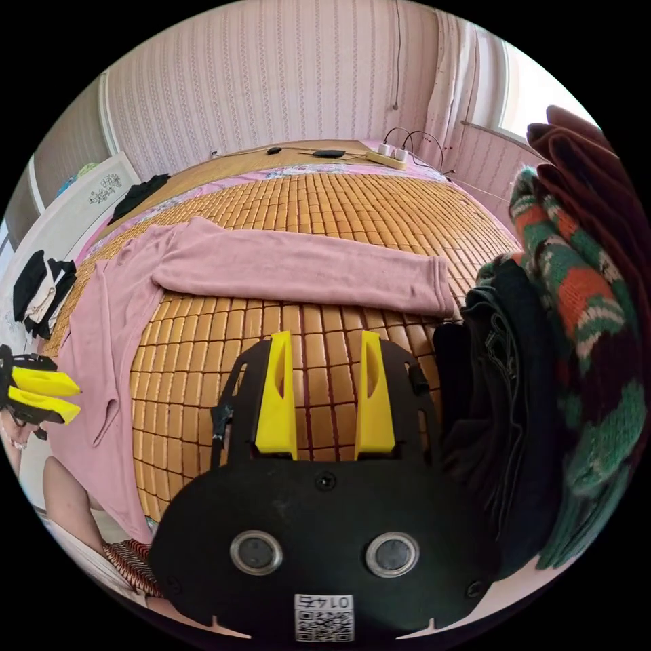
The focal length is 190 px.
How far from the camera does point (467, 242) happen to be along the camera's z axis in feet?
0.966

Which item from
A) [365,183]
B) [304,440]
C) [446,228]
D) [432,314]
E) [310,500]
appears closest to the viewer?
[310,500]

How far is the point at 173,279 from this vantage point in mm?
239

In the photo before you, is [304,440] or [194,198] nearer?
[304,440]

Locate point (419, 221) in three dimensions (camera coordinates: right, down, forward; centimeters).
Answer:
(19.2, -22.8, 32.1)

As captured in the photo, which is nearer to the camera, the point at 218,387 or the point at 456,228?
the point at 218,387

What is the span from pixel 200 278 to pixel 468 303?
1.102ft

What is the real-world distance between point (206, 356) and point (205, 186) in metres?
0.822

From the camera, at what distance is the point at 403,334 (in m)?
0.198

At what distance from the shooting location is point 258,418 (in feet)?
0.222

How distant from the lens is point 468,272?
253 millimetres

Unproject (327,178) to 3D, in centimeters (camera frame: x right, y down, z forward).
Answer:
(0.6, -46.3, 46.1)

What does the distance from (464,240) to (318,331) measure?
35.6 cm

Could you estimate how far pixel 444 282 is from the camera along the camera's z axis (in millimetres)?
220

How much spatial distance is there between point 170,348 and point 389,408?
10.28 inches

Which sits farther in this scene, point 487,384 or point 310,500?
point 487,384

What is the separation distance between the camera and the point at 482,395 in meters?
0.106

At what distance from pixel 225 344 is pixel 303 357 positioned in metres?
0.093

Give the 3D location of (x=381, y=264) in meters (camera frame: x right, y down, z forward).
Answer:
(0.075, -0.092, 0.239)

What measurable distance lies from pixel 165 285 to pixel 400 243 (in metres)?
0.393

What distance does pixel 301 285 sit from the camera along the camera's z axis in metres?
0.226

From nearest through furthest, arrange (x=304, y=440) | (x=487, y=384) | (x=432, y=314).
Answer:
1. (x=487, y=384)
2. (x=304, y=440)
3. (x=432, y=314)

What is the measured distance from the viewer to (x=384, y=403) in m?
0.073
